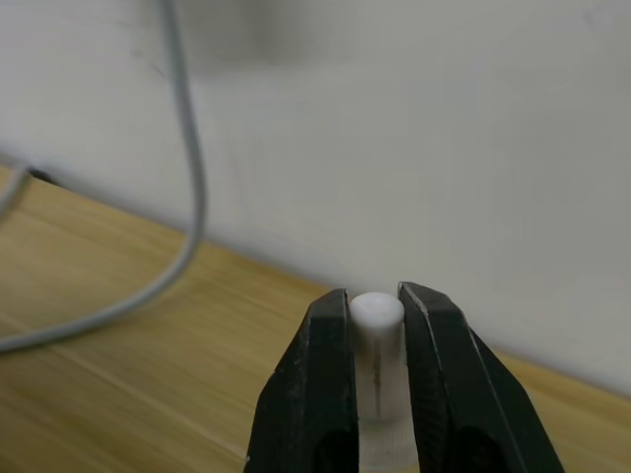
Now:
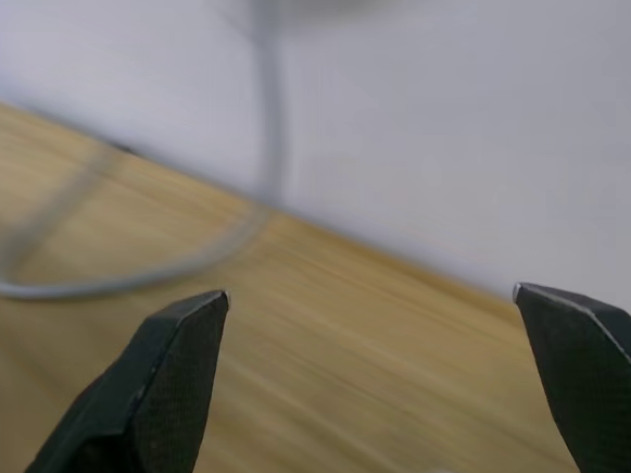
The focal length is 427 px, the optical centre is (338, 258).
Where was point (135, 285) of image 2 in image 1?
[56, 334]
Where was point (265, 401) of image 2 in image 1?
[204, 449]
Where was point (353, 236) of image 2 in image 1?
[283, 264]
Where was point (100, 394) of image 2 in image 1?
on the gripper
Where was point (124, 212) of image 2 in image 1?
[38, 250]
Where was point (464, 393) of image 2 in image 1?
hidden
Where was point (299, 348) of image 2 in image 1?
[235, 389]
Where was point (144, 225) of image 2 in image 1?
[62, 264]
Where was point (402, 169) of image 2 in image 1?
[326, 205]
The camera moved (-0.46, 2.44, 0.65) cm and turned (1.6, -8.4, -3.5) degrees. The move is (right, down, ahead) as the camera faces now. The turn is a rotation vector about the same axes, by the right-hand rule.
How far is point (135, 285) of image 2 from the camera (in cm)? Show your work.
Same point in image 1: (56, 334)
Lens distortion: small
With the camera's turn undone = (56, 334) rotated by (-1.6, 8.4, 3.5) degrees = (133, 326)
Parallax in y = 326 - 285 = 41 px
Pixels from centre = 326 - 258 = 68 px
Depth = (focal length * move down - pixels from centre * move ahead) / parallax = (427 * 2.44 - 68 * 0.65) / 41 = (1041.88 - 44.2) / 41 = 997.68 / 41 = 24.3 cm
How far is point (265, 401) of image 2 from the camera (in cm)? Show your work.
Same point in image 1: (204, 449)
Lens distortion: small
With the camera's turn undone = (204, 449) rotated by (-1.6, 8.4, 3.5) degrees = (258, 450)
Parallax in y = 450 - 401 = 49 px
Pixels from centre = 450 - 258 = 192 px
Depth = (focal length * move down - pixels from centre * move ahead) / parallax = (427 * 2.44 - 192 * 0.65) / 49 = (1041.88 - 124.8) / 49 = 917.08 / 49 = 18.7 cm
